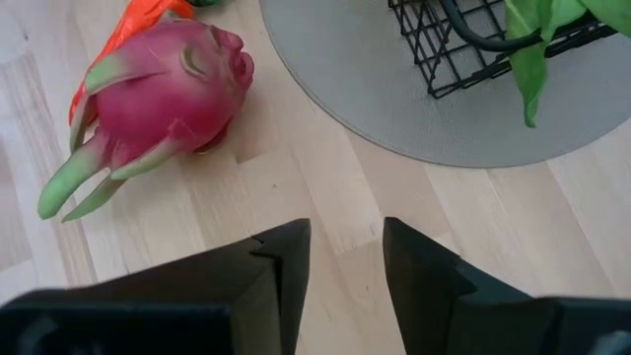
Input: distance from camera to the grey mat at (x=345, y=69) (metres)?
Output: 0.272m
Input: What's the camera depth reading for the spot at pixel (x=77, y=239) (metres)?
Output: 0.263m
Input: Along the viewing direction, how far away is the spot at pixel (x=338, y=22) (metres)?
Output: 0.279m
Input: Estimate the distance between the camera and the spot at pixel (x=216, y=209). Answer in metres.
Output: 0.261m
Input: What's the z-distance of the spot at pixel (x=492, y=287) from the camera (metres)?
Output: 0.064m
